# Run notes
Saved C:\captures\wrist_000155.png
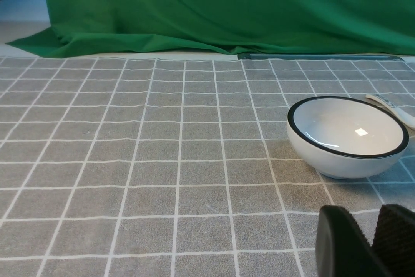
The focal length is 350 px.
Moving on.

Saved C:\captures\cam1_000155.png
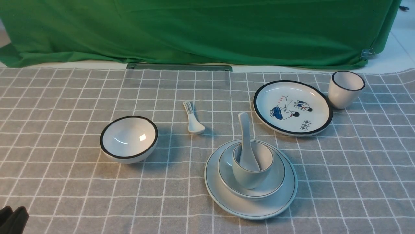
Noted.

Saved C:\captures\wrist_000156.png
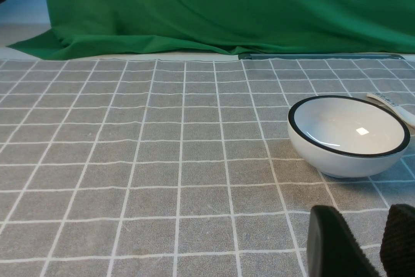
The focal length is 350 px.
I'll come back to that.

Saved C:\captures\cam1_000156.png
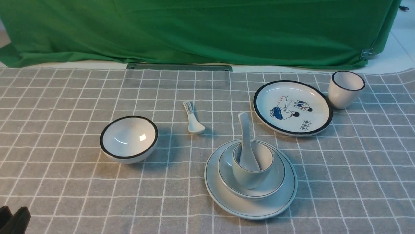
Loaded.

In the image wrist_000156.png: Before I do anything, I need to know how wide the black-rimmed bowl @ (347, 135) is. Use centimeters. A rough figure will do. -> Maybe 11 centimeters.
